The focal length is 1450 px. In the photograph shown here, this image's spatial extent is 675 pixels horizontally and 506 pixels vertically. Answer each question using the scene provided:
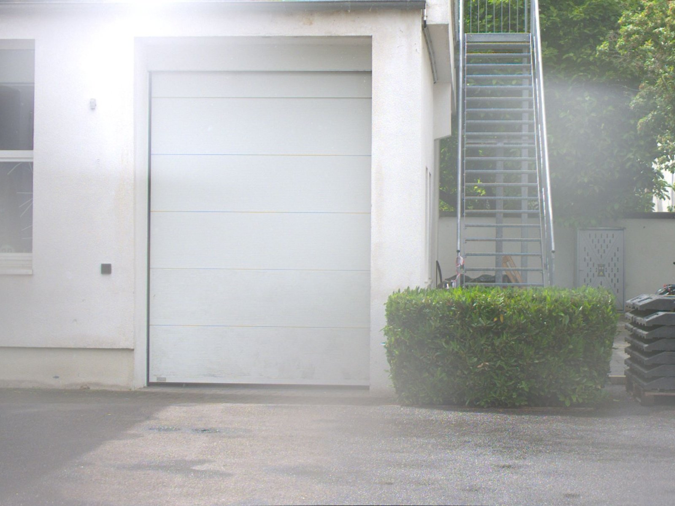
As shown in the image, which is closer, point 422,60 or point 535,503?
point 535,503

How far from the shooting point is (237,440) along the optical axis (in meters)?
10.6

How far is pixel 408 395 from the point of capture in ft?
42.3

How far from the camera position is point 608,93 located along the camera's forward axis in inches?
997

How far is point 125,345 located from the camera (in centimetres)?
1493

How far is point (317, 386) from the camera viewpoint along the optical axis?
15488 mm

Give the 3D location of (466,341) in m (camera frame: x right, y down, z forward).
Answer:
(1.14, 0.78, 12.71)

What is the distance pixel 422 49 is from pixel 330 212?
2.06m

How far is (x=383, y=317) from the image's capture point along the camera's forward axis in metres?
14.7

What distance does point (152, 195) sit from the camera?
15.3 metres

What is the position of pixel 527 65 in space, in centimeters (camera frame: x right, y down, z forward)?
(337, -329, 2557)

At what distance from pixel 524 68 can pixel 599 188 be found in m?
3.75

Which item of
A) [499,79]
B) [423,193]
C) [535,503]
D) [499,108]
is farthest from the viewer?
[499,108]

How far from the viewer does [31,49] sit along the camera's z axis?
15.4 metres

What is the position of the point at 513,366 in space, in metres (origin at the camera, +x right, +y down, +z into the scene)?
(1.53, 0.98, 12.59)

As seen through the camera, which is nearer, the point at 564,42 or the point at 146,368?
the point at 146,368

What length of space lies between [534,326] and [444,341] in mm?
811

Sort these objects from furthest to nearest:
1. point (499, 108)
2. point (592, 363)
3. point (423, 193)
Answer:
point (499, 108) > point (423, 193) > point (592, 363)

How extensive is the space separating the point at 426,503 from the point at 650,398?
5632 mm

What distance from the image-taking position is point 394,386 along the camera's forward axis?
14.7 metres

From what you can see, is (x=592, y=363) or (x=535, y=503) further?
(x=592, y=363)

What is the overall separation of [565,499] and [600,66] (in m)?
18.1

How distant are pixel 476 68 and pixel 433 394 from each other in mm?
10117
